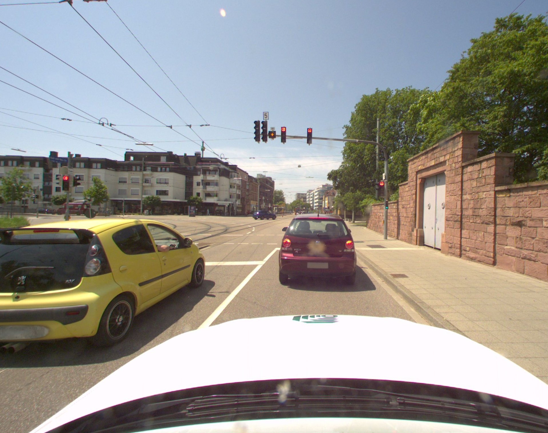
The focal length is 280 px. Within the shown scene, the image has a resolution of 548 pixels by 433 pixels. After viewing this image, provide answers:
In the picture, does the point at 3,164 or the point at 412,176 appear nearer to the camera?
the point at 412,176

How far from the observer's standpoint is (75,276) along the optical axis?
345 cm

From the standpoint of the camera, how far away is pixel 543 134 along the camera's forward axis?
35.8 feet

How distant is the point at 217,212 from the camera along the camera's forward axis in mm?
74354

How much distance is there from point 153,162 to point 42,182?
78.4ft

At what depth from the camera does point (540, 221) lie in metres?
4.88

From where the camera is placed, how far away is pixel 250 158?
21.8m

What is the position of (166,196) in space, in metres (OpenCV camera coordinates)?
(-24.82, -4.86, 69.60)

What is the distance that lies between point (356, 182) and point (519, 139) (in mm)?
17081

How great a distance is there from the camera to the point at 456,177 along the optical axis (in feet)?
26.2

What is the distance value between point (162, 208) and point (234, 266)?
220ft

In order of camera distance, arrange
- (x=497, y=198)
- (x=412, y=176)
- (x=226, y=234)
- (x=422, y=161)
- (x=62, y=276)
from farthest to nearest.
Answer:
1. (x=226, y=234)
2. (x=412, y=176)
3. (x=422, y=161)
4. (x=497, y=198)
5. (x=62, y=276)

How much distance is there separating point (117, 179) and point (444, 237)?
7607 centimetres

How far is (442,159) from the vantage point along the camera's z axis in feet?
29.4

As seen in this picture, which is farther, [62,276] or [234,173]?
[234,173]

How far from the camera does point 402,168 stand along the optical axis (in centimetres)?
1894

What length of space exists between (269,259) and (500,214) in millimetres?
6363

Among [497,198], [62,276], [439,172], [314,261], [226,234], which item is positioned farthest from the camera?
[226,234]

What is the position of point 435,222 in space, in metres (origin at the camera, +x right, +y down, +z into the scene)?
(6.32, 0.24, 10.04)

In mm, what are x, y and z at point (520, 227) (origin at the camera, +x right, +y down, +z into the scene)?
(5467, 252, 5446)

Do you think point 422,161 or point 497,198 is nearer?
point 497,198

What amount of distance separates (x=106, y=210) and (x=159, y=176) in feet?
42.9

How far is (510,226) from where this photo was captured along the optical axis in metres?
5.75
